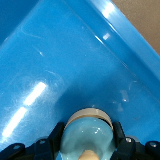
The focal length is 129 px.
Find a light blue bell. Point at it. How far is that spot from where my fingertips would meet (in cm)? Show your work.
Where the fingertips would meet: at (88, 127), depth ≈ 16.4 cm
Light blue bell: at (87, 136), depth ≈ 12.0 cm
Forward = object depth - fingertip depth = 12.0 - 16.4 = -4.4 cm
Right of the fingertips ≈ 0.2 cm
Down from the fingertips ≈ -0.7 cm
Total distance = √(forward² + right² + down²) = √((-4.4)² + 0.2² + (-0.7)²) = 4.5 cm
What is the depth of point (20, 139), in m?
0.154
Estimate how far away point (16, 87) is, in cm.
14.1
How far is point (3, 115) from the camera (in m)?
0.147
